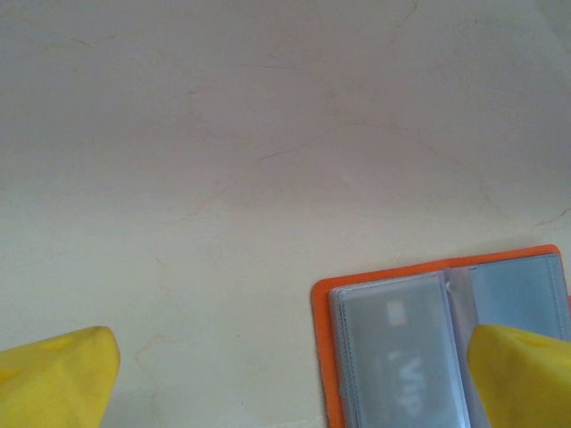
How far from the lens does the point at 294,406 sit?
0.511ft

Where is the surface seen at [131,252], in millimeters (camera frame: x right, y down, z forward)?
(-65, 17, 147)

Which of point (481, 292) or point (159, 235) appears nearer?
point (159, 235)

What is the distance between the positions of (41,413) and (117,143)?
0.367 feet

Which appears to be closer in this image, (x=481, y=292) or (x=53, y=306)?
(x=53, y=306)

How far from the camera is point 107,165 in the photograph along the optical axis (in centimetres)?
14.9

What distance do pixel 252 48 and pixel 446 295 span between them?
156mm

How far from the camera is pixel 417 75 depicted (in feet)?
0.651

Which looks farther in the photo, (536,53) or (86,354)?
(536,53)

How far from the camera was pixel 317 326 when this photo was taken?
16.2 cm

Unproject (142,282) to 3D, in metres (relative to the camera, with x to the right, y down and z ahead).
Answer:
(-0.060, 0.029, 0.147)

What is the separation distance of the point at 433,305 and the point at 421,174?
6.9 cm

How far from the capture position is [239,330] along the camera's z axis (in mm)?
154

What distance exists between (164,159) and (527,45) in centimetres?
23.7

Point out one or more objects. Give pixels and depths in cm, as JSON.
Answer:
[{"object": "card marked VIP", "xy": [401, 366], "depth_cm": 16.0}]

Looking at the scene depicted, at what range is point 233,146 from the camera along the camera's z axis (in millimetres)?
165

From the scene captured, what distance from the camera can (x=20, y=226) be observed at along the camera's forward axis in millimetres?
138

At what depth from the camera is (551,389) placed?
2.56 inches
